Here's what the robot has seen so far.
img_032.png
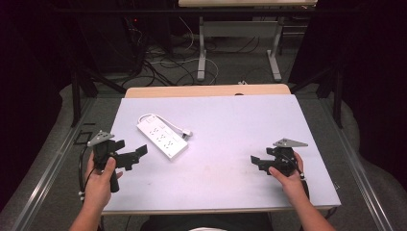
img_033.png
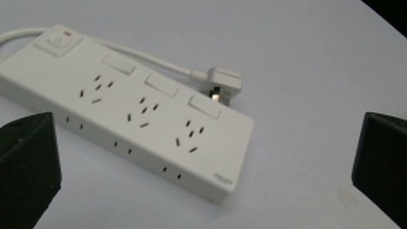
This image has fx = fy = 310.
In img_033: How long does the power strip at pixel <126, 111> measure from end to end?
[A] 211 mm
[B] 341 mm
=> A
